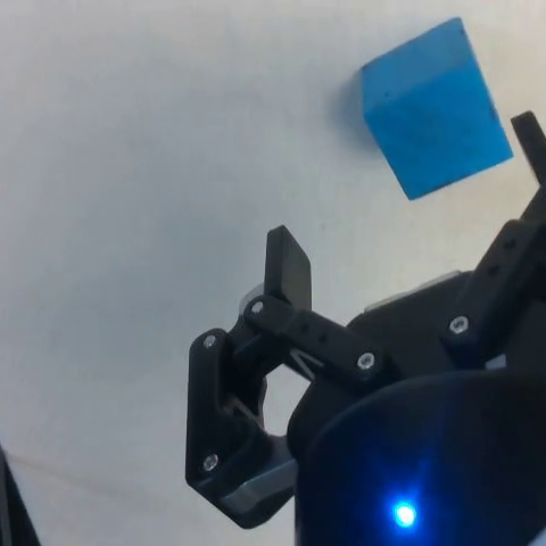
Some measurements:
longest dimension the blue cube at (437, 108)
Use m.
0.069 meters
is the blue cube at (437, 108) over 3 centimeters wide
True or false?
true
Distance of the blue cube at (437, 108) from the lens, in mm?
283 millimeters
